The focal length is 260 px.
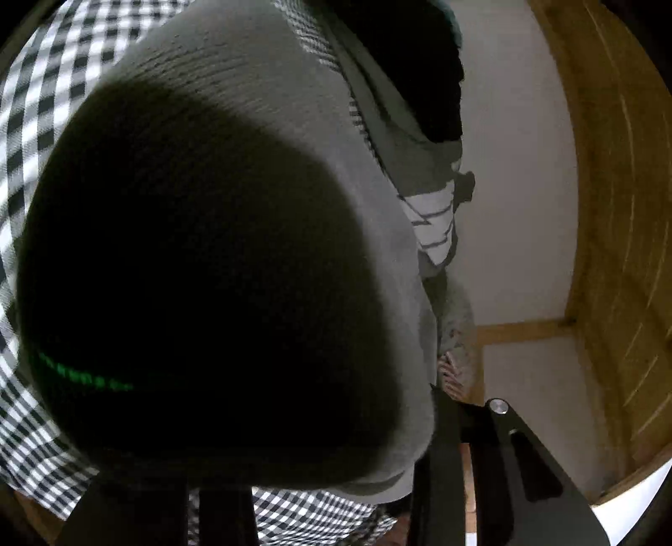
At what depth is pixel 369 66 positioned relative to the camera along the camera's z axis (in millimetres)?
278

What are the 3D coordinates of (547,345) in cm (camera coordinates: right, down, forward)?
(129.9, 40.7, 113.3)

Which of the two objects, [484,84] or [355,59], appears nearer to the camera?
[355,59]

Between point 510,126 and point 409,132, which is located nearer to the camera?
point 409,132

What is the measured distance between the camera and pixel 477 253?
1.13 metres

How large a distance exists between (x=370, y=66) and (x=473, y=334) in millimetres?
1349

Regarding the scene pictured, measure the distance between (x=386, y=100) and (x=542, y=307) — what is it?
146.0 centimetres

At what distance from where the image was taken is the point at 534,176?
82.6 centimetres

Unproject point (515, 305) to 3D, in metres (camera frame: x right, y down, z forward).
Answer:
(1.033, 0.151, 1.199)

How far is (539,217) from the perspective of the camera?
35.86 inches

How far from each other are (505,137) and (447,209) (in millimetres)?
750

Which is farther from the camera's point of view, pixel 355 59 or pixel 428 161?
pixel 428 161

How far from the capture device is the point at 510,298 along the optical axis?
1.19m

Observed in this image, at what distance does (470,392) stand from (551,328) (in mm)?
735

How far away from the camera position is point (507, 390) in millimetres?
1059

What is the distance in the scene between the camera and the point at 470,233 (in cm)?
109.3

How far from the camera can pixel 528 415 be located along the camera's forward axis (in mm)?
876

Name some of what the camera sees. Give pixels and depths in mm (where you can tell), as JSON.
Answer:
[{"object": "white wall", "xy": [517, 189], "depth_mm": 895}, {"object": "grey ribbed knit garment", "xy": [268, 138]}, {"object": "black-and-white checked cloth", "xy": [38, 84]}]
